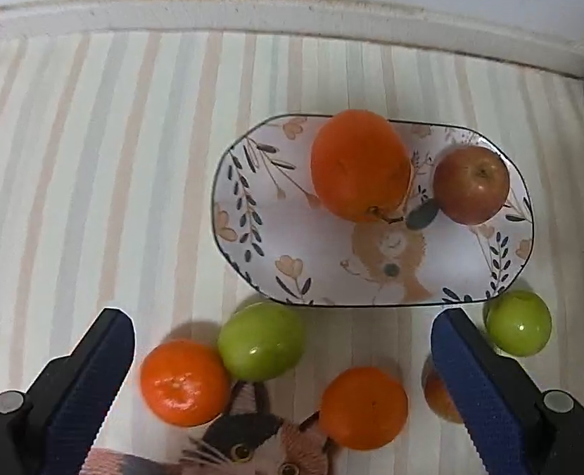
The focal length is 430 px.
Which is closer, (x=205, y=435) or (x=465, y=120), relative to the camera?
(x=205, y=435)

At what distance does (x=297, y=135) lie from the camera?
353mm

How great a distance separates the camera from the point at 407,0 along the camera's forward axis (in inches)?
14.46

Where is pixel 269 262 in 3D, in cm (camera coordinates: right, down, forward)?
(-1.7, 1.9, 33.2)

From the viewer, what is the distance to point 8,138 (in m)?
0.348

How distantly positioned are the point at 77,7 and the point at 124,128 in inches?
5.74

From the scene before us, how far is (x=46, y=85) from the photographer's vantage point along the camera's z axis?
0.367 m

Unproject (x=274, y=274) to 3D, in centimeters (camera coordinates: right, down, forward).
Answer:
(-1.3, 2.8, 32.6)

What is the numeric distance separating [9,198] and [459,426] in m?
0.441

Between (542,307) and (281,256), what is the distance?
0.217 meters

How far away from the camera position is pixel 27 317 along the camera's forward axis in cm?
31.0

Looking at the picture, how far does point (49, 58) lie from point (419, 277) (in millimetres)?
421

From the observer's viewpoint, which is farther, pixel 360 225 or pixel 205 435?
pixel 360 225

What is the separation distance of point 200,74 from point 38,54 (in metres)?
0.190

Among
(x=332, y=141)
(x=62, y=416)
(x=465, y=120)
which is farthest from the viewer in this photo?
(x=465, y=120)

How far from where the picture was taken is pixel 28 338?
0.306 meters

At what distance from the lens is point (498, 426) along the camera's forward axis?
0.252 feet

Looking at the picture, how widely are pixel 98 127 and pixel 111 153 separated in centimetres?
3.1

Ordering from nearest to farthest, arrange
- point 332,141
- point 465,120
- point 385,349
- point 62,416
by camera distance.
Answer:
point 62,416 → point 332,141 → point 385,349 → point 465,120

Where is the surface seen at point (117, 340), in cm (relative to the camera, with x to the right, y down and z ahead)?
(-4.5, 2.8, 10.4)

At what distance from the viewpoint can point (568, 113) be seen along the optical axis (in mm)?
417

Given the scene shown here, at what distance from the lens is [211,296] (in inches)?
13.06

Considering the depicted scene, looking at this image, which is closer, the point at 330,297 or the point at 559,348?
the point at 330,297
